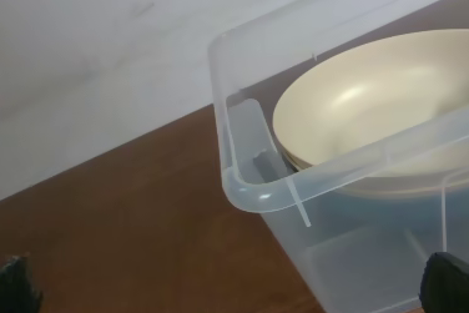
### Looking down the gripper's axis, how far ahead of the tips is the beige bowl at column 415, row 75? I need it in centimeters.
29.2 centimeters.

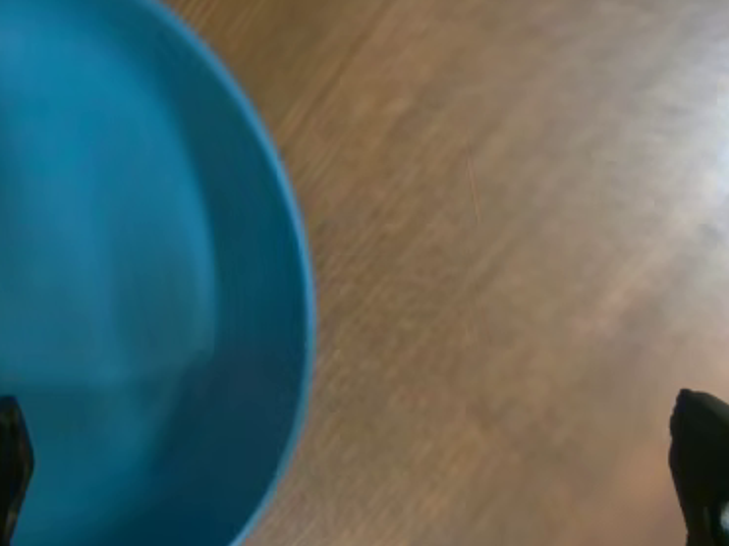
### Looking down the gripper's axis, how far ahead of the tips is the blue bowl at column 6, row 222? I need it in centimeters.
12.0 centimeters.

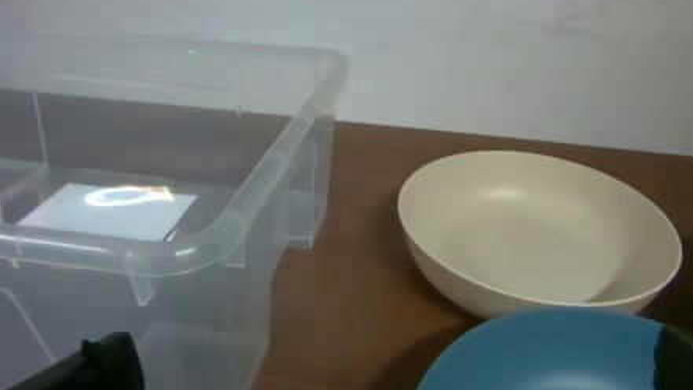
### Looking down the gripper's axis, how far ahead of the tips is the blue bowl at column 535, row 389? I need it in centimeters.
13.5 centimeters.

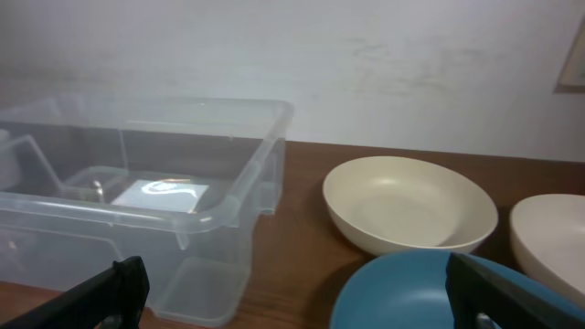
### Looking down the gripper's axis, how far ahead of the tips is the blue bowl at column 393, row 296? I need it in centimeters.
12.5 centimeters.

